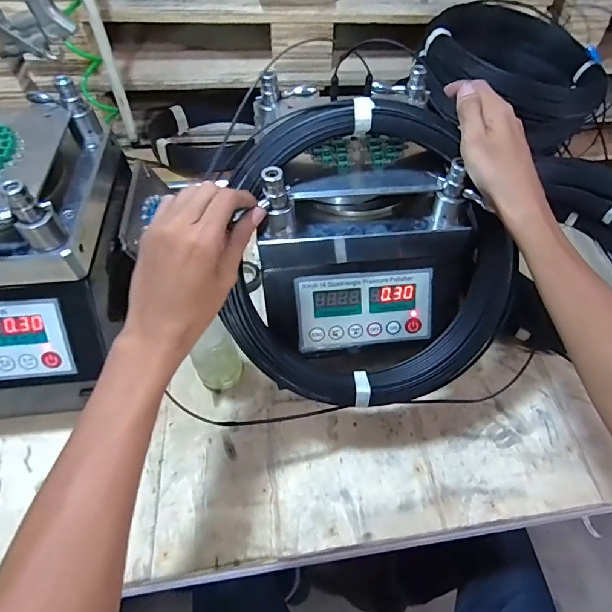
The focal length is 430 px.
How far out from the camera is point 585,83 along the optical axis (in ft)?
2.328

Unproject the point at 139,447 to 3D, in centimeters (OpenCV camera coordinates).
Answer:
(-11.7, 10.1, 32.6)

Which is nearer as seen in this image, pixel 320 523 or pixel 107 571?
pixel 107 571

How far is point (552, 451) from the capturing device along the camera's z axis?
52.9 centimetres

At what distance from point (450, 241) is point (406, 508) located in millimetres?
312

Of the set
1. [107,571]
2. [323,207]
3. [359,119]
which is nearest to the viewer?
[107,571]

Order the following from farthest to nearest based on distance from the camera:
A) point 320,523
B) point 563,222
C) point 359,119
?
point 563,222 > point 320,523 > point 359,119

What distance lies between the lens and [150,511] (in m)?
0.518

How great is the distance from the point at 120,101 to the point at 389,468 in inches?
31.47

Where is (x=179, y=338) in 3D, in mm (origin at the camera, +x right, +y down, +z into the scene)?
(-98, 25, 354)

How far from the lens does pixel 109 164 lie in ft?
1.785

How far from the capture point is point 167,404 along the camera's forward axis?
23.28 inches

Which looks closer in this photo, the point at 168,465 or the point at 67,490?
the point at 67,490

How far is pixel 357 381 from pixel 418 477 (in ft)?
0.512

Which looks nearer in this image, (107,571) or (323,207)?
(107,571)

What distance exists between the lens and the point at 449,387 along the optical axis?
23.04 inches

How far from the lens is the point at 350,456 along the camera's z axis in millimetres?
540

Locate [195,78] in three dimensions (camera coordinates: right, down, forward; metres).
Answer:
(-0.218, -0.459, 0.882)

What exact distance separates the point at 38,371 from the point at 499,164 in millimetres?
507

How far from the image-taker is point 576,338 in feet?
1.080

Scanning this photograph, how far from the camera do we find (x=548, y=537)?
3.710 ft

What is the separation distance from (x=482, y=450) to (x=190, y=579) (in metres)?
0.363

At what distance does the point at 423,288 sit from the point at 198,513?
0.361 meters
